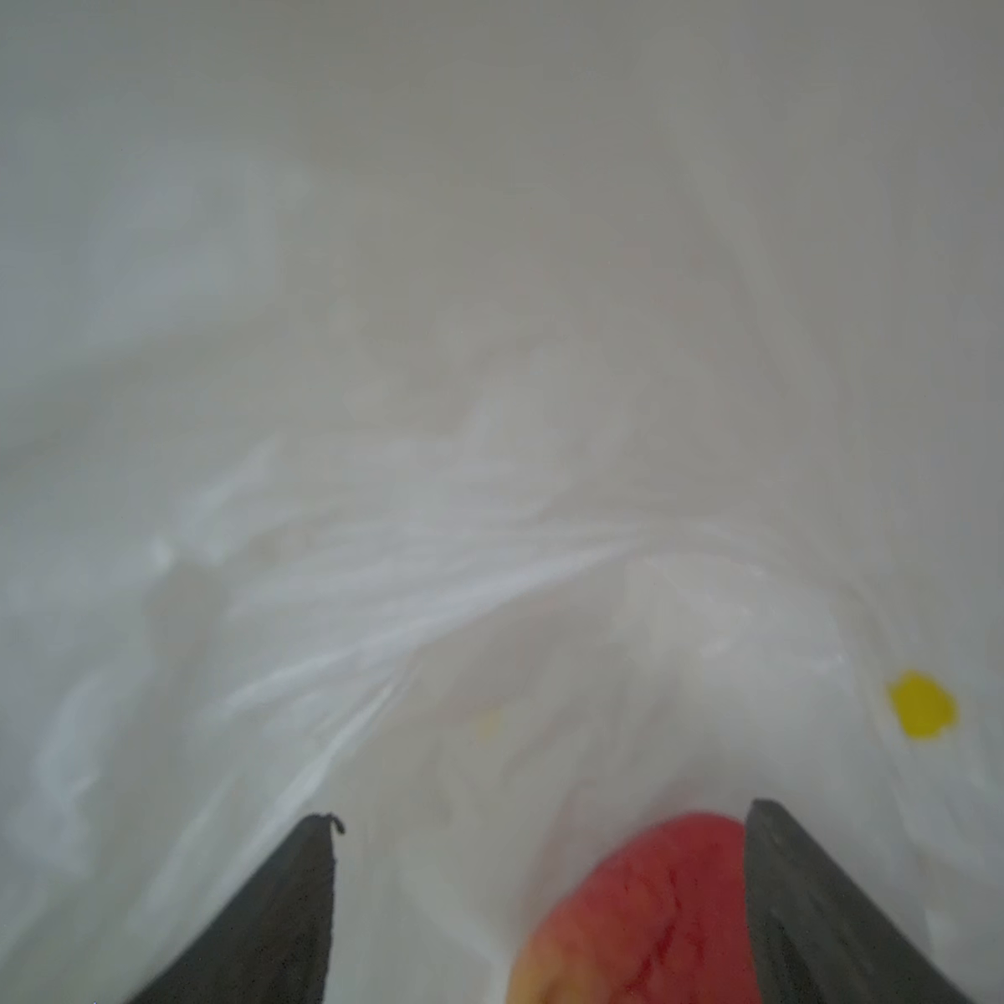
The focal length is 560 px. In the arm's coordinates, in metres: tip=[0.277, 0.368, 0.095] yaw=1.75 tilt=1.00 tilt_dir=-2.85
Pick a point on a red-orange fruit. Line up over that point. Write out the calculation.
Red-orange fruit: at (642, 911)
Going straight down, the gripper lands at: (544, 849)
Gap right in the image ≈ 0.026 m
Gap up in the image ≈ -0.014 m
Image right, in the arm's axes = (cos(yaw), sin(yaw)) = (cos(1.75), sin(1.75)) = (-0.178, 0.984)
Image up, in the arm's axes = (-sin(yaw), cos(yaw)) = (-0.984, -0.178)
Move = gap right * image right + gap up * image up = 0.026 * (-0.178, 0.984) + (-0.014) * (-0.984, -0.178) = (0.009, 0.028) m
Target = tip + move = (0.277, 0.368) + (0.009, 0.028) = (0.286, 0.396) m
Distance to move = sqrt(0.009^2 + 0.028^2) = 0.029 m
Lined up before moving (within 0.02 m)? 0.029 >= 0.02, so no
